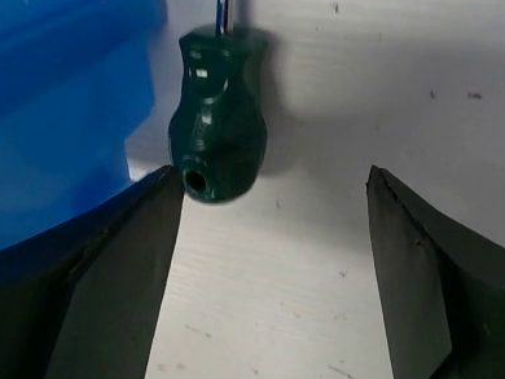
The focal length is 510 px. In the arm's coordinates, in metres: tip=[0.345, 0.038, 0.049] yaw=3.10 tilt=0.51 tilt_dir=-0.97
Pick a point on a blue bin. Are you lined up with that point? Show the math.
Blue bin: at (20, 18)
Spot straight below the gripper: (314, 120)
Gap right in the picture ≈ -0.059 m
Gap up in the picture ≈ 0.048 m
Picture right, in the arm's axes = (cos(yaw), sin(yaw)) = (cos(3.10), sin(3.10)) = (-0.999, 0.042)
Picture up, in the arm's axes = (-sin(yaw), cos(yaw)) = (-0.042, -0.999)
Move = gap right × picture right + gap up × picture up = -0.059 × (-0.999, 0.042) + 0.048 × (-0.042, -0.999) = (0.057, -0.050) m
New position = tip + move = (0.345, 0.038) + (0.057, -0.050) = (0.402, -0.012) m
Length of the move = √(0.057² + (-0.050)²) = 0.076 m
Lined up (within 0.02 m)? 0.076 ≥ 0.02, so no
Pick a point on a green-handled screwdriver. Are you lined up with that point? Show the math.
Green-handled screwdriver: at (215, 127)
Spot straight below the gripper: (314, 120)
Gap right in the picture ≈ -0.024 m
Gap up in the picture ≈ 0.007 m
Picture right, in the arm's axes = (cos(yaw), sin(yaw)) = (cos(3.10), sin(3.10)) = (-0.999, 0.042)
Picture up, in the arm's axes = (-sin(yaw), cos(yaw)) = (-0.042, -0.999)
Move = gap right × picture right + gap up × picture up = -0.024 × (-0.999, 0.042) + 0.007 × (-0.042, -0.999) = (0.024, -0.008) m
New position = tip + move = (0.345, 0.038) + (0.024, -0.008) = (0.369, 0.030) m
Length of the move = √(0.024² + (-0.008)²) = 0.025 m
Lined up (within 0.02 m)? 0.025 ≥ 0.02, so no
